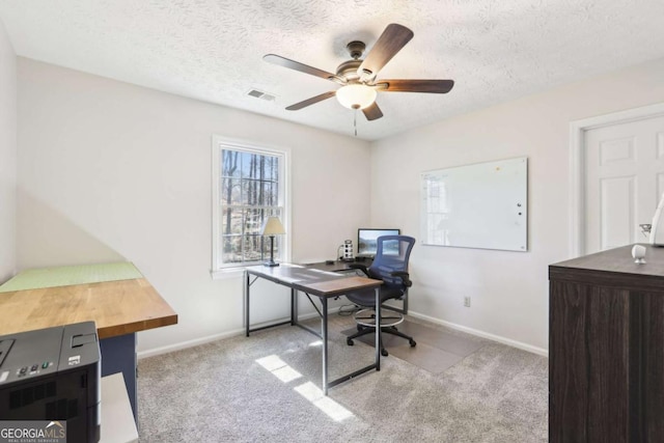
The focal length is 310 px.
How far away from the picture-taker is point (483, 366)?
2688 mm

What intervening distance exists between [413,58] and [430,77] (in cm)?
38

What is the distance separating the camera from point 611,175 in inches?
104

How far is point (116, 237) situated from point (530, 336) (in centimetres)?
400

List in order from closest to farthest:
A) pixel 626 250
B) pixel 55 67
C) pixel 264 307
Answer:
pixel 626 250 → pixel 55 67 → pixel 264 307

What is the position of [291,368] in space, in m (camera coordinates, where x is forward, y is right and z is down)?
(2.64, -0.35, 1.27)

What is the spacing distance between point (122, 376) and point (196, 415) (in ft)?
3.60

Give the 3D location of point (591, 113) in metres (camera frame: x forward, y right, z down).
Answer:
(2.67, 2.26, -0.94)

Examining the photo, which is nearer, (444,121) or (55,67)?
(55,67)

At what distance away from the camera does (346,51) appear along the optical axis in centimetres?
224

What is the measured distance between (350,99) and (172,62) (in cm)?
146

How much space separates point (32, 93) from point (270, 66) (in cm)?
185

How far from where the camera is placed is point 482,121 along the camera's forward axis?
3.40 m

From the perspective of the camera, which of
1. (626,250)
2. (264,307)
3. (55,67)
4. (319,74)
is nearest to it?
(626,250)

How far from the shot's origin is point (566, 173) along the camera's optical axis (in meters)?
2.80

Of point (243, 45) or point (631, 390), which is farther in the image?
point (243, 45)

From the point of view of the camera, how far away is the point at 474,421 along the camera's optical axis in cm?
196

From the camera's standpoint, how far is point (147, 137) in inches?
113

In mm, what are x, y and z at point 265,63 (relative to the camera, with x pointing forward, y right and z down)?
(2426, -528, -1245)

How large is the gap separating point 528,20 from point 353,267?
107 inches

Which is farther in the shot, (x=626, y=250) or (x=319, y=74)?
(x=319, y=74)

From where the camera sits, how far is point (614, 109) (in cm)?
255

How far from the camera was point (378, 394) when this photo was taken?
2264 millimetres
